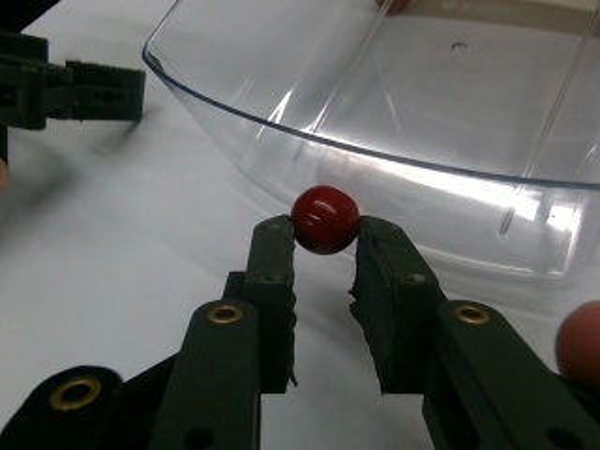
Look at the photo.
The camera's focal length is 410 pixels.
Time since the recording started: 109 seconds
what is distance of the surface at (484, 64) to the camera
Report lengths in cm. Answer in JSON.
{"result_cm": 16.7}
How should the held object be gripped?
gently but firmly, so it doesn't slip
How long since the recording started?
109 seconds
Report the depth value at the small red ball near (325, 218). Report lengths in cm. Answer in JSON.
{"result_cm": 9.5}
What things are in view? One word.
Ball
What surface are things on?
a plain white surface
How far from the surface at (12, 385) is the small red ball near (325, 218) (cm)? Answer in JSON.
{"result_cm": 13.0}
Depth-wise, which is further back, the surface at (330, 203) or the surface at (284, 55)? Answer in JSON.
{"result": "surface at (284, 55)"}
